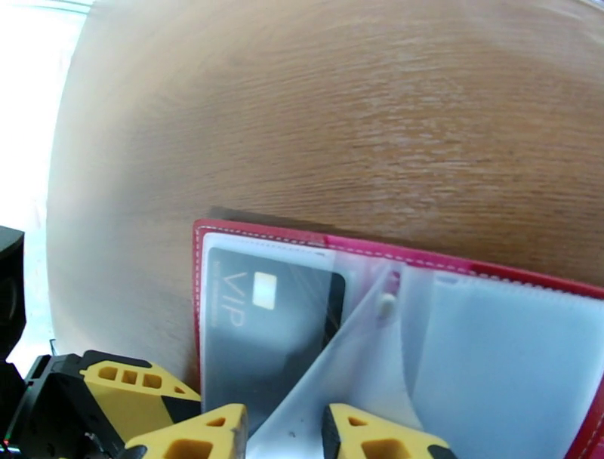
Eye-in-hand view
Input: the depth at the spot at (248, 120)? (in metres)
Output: 0.118 m.
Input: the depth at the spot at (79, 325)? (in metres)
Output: 0.299 m.
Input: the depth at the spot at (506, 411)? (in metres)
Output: 0.064 m.
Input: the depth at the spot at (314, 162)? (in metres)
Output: 0.102 m.
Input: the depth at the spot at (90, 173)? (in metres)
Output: 0.243 m.
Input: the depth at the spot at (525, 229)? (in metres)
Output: 0.065 m.
